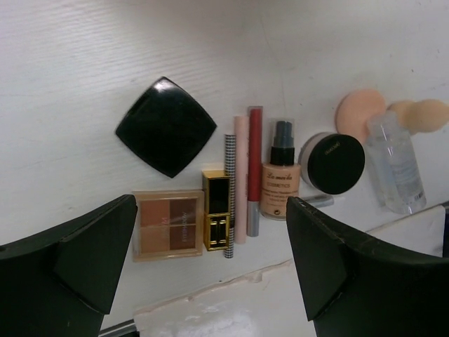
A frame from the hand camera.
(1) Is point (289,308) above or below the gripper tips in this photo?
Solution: below
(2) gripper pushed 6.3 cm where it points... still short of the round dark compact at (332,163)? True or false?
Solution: true
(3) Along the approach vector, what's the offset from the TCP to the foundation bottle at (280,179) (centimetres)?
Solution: about 7.4 cm
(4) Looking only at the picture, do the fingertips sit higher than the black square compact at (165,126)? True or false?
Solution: false
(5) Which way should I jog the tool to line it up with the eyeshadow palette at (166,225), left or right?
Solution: left
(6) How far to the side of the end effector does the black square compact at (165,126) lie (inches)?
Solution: left 1.6 in
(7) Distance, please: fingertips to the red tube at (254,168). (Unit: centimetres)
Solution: about 12.7 cm
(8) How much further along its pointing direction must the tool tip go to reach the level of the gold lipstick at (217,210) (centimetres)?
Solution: about 5.3 cm
